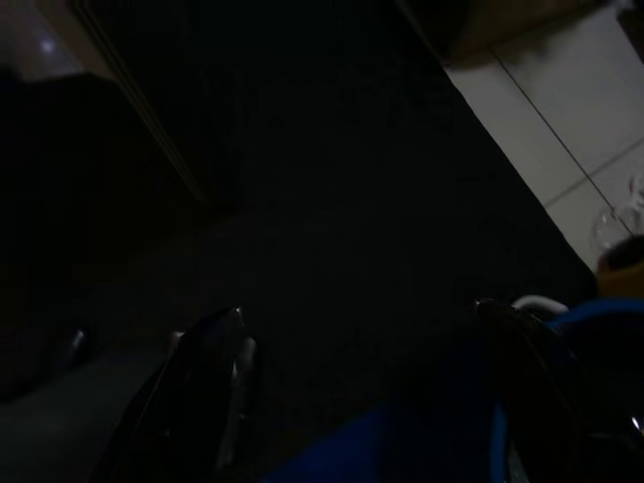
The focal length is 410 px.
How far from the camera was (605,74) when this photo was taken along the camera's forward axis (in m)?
0.859

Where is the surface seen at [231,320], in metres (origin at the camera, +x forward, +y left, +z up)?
(0.107, 0.024, -0.022)

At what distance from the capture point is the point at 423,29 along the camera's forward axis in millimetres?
868

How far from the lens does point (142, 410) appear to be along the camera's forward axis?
0.071 meters

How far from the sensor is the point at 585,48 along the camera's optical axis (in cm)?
87.5

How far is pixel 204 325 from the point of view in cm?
9.6

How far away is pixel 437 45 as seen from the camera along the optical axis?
0.864m

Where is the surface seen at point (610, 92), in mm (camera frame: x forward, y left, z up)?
(846, -601, 300)

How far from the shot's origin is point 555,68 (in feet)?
2.831

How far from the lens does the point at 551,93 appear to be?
2.785 feet

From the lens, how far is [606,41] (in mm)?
882

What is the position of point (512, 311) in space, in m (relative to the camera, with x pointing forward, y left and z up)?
(0.093, -0.044, -0.017)
